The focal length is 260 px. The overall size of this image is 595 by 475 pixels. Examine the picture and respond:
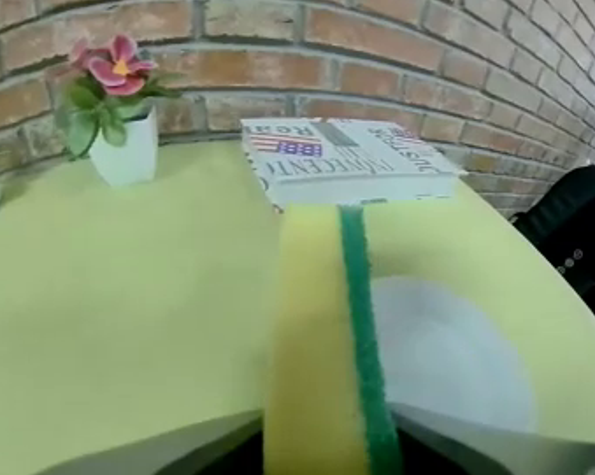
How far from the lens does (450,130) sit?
0.466 m

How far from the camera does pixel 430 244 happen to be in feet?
0.777

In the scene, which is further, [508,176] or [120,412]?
[508,176]

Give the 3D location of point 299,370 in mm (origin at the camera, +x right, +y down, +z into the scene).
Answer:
(0, 37, 68)

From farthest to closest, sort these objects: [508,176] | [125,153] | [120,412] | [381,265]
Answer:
[508,176] → [125,153] → [381,265] → [120,412]

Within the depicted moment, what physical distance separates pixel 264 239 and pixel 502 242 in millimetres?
265

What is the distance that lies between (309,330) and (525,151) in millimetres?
823

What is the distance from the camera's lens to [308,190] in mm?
244

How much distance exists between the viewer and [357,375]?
6.5 centimetres

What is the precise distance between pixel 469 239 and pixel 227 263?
0.244 m

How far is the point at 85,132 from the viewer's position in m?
0.184

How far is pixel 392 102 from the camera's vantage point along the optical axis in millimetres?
400

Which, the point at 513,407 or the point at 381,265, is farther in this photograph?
the point at 381,265

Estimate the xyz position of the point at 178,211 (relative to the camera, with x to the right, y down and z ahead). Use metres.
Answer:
(-0.110, -0.026, 0.237)

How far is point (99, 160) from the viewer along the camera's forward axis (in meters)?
0.231

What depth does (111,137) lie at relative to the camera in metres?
0.200

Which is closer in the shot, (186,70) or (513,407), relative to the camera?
(513,407)

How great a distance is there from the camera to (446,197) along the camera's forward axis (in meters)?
0.314

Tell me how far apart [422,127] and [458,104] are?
0.299 feet

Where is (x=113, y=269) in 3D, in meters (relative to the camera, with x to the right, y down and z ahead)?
(-0.140, 0.020, 0.180)

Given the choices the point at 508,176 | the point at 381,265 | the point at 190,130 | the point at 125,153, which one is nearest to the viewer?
the point at 381,265

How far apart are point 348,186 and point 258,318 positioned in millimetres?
158

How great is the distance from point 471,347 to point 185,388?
0.183 metres
